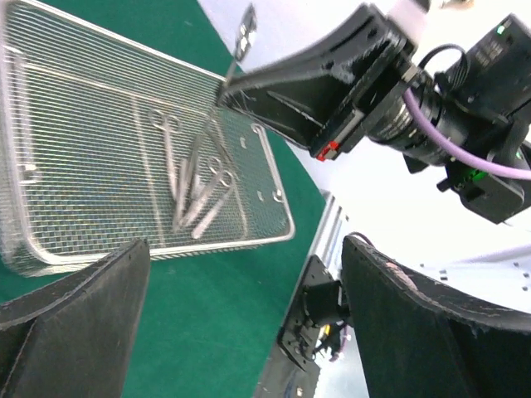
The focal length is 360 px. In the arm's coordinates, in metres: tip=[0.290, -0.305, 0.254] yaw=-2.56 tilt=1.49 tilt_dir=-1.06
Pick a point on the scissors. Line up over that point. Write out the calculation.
Scissors: at (163, 120)
Where the gripper would land: (41, 337)
Gap right in the image: about 0.069 m
Gap up in the image: about 0.290 m
Image right, in the arm's axes = (cos(yaw), sin(yaw)) = (cos(-2.56), sin(-2.56)) = (-0.836, -0.549)
Image up, in the arm's axes = (-sin(yaw), cos(yaw)) = (0.549, -0.836)
Move = gap right * image right + gap up * image up = 0.069 * (-0.836, -0.549) + 0.290 * (0.549, -0.836) = (0.102, -0.280) m
Target = tip + move = (0.290, -0.305) + (0.102, -0.280) = (0.392, -0.585) m
Length of the move = sqrt(0.102^2 + (-0.280)^2) = 0.298 m
Lined up before moving (within 0.02 m)? 0.298 >= 0.02, so no
